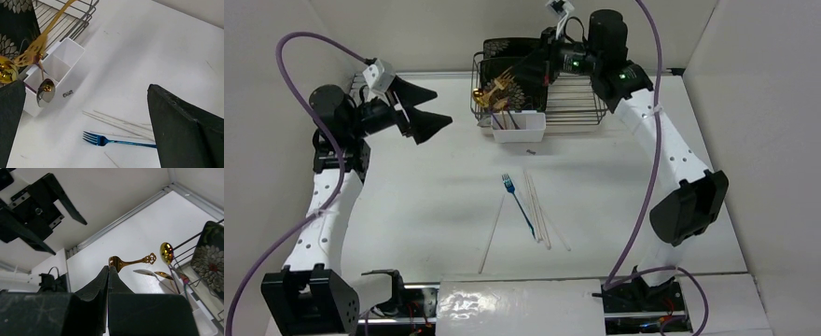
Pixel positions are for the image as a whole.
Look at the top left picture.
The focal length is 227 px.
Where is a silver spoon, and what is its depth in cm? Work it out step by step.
Position in the image: (46, 91)
Endpoints: (39, 106), (52, 80)
Span in the image = sqrt((52 - 39)^2 + (106 - 80)^2) = 29 px
Physical span ≈ 4.2 cm
Distance from the camera = focal length * physical span / span in the image = 227 * 4.2 / 29 = 32.9 cm
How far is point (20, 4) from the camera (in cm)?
47.5
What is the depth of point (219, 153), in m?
0.06
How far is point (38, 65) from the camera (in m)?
0.41
